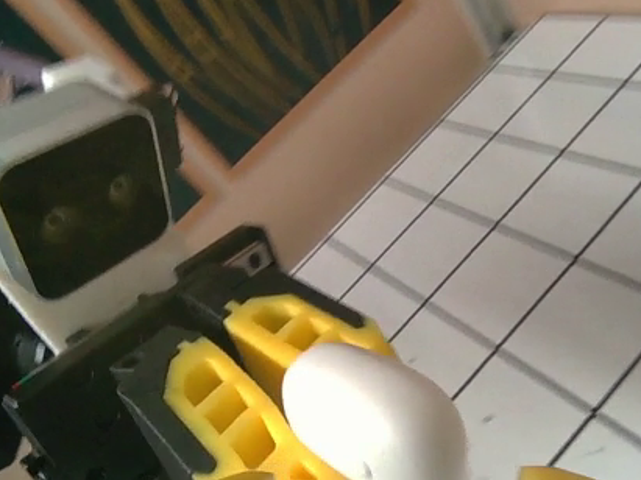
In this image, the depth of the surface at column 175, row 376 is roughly 0.157 meters.
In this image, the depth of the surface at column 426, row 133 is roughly 0.758 meters.
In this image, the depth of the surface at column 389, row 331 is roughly 0.568 meters.
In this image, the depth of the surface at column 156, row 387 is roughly 0.155 meters.
